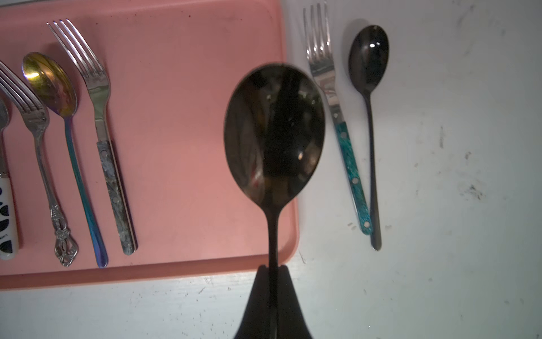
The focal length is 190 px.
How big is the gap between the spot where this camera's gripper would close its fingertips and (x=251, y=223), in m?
0.117

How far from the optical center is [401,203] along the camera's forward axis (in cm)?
20.7

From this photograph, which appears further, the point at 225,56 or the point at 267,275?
the point at 225,56

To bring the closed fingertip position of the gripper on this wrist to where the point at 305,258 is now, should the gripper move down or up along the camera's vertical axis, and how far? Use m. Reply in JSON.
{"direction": "down", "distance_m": 0.045}

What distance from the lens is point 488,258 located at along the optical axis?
210 millimetres

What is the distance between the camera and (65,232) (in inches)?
8.37

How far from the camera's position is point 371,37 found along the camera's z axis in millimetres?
175

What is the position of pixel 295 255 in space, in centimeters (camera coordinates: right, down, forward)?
(2.7, 9.2, 21.4)

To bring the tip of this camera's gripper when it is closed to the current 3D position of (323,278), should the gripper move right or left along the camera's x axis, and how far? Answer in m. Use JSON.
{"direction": "right", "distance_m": 0.059}

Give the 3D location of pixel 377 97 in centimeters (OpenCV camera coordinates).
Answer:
(11.1, -6.8, 19.8)

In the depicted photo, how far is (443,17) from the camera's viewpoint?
19.1 centimetres

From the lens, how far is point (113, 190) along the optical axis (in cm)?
20.1

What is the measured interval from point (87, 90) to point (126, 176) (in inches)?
3.57

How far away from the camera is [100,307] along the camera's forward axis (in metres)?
0.224

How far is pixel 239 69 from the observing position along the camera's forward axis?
0.645 ft

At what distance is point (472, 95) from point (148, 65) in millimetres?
337

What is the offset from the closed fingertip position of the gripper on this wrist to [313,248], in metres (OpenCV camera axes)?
(0.047, 0.033, 0.118)

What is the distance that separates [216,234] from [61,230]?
0.173 m

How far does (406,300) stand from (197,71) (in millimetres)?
329

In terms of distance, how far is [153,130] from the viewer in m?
0.203

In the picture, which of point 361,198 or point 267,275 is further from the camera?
point 361,198

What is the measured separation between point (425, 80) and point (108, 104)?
333 millimetres

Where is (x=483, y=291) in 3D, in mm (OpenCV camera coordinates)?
(238, 130, 213)
